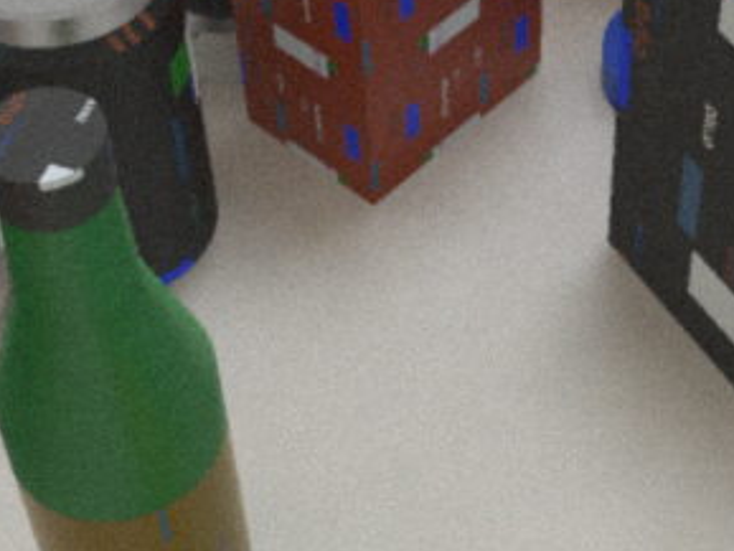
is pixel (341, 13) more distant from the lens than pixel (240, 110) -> No.
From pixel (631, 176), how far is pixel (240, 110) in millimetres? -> 173mm.
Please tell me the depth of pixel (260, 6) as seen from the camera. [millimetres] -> 696mm.
